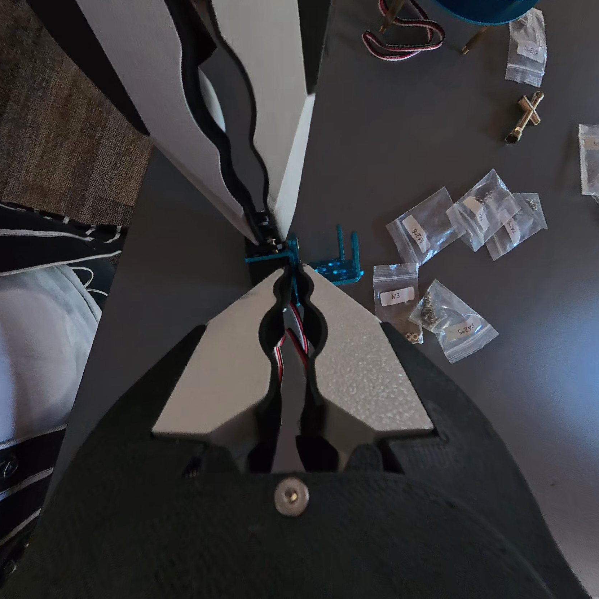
Hey, which is nearer the camera, the metal cross wrench located at <528, 117> or the surface at <35, 106>?
The metal cross wrench located at <528, 117>
Find the distance between the surface at <97, 158> and the camera.
Approximately 108.4 cm
I'm trying to figure out how much farther back the surface at <92, 237> is than the surface at <457, 154>. Any idea?
Approximately 12.7 cm
